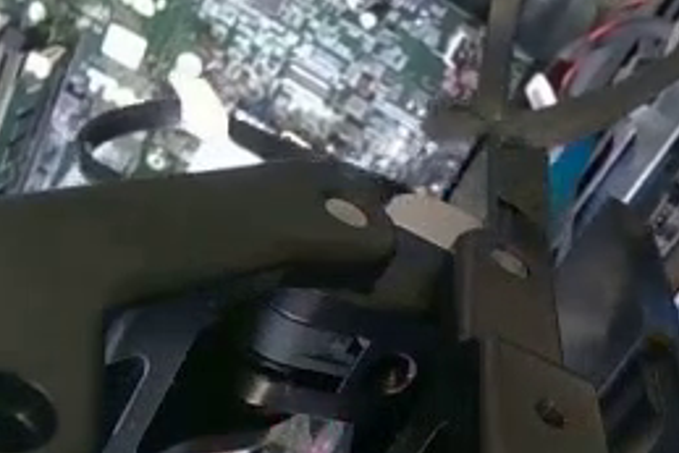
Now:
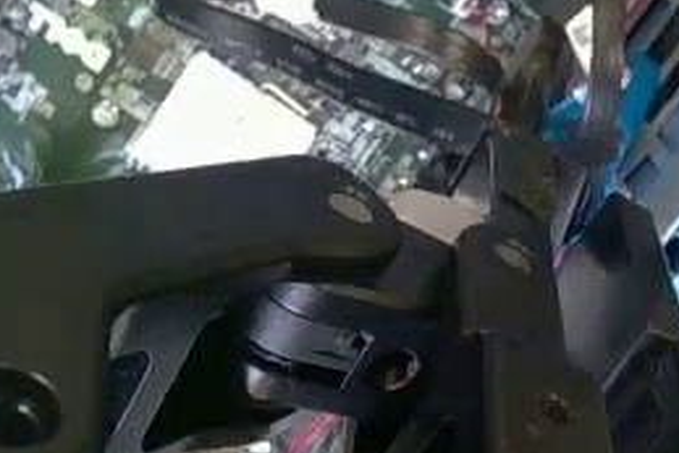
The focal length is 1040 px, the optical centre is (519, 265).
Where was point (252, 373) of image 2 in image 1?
on the gripper
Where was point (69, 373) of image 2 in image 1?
on the gripper
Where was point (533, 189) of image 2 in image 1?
on the gripper
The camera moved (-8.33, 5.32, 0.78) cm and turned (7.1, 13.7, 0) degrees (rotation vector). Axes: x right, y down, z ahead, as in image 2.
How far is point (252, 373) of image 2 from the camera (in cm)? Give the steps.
Match in image 1: it moves with the camera, so can't triangulate
Depth ≈ 10.3 cm
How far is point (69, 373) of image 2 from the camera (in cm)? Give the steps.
Match in image 1: it moves with the camera, so can't triangulate
Depth ≈ 7.2 cm
